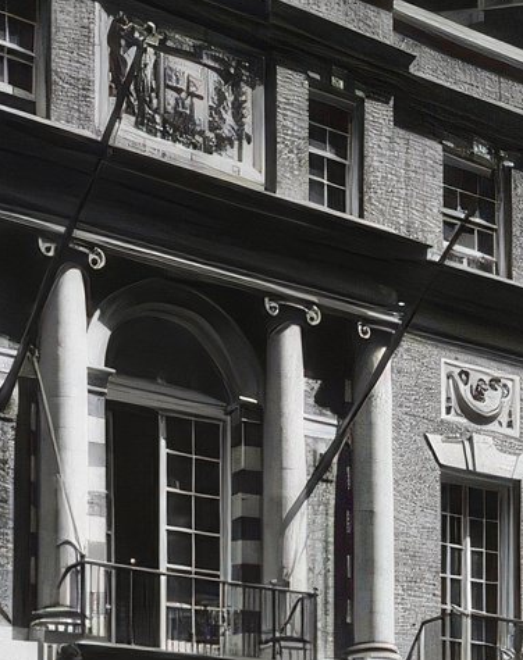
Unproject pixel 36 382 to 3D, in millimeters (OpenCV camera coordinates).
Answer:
(-2857, 675, 25017)

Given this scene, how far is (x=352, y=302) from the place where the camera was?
1135 inches

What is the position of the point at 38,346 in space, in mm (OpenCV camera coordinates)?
(-2848, 215, 25114)

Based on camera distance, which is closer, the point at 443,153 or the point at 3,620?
the point at 3,620

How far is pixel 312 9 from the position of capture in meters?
29.1

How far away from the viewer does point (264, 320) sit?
28.0m

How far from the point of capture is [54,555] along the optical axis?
80.3 ft

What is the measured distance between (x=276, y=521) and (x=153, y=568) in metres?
2.48

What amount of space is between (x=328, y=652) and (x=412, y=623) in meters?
1.85

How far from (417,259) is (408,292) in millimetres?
629

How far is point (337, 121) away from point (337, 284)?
2812mm

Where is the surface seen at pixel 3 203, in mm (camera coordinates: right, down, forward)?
(-3250, -1591, 24885)

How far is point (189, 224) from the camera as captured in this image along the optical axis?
26.8m

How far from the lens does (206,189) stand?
87.1 feet

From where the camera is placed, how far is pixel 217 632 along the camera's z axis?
1042 inches

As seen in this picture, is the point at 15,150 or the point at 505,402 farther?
the point at 505,402

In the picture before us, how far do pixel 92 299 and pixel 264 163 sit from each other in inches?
147

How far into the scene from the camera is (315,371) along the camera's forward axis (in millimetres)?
28848

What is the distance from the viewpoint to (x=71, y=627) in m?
24.4

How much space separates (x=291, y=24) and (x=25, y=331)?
23.2 ft

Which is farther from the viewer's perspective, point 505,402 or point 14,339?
point 505,402
